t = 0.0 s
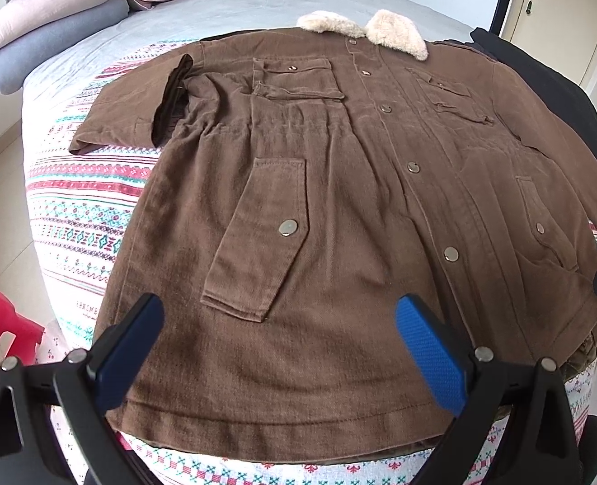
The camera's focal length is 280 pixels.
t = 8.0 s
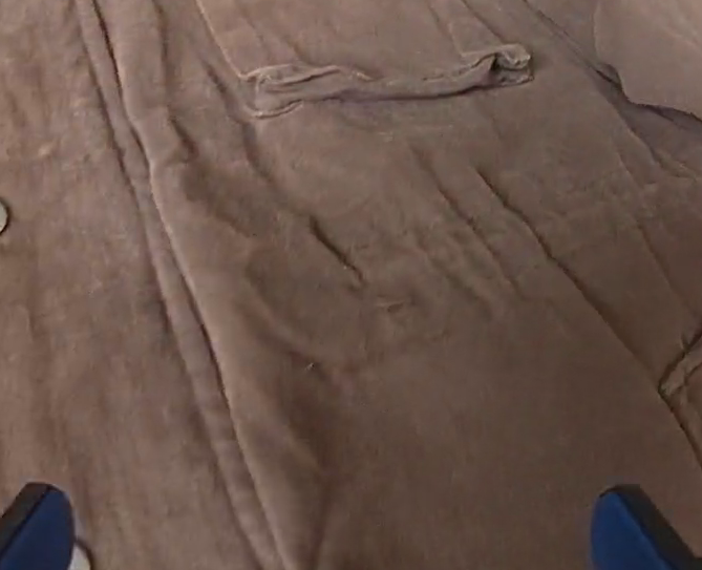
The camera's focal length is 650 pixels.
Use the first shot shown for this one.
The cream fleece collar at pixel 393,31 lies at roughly 40.1 cm from the camera.
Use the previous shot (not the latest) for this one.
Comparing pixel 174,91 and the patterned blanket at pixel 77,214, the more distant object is pixel 174,91.
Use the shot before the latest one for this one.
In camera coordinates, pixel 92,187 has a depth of 24.4 cm.
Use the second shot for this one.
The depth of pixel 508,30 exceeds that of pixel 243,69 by 5.5 cm.
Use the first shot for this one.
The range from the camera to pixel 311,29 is 39.3 cm.
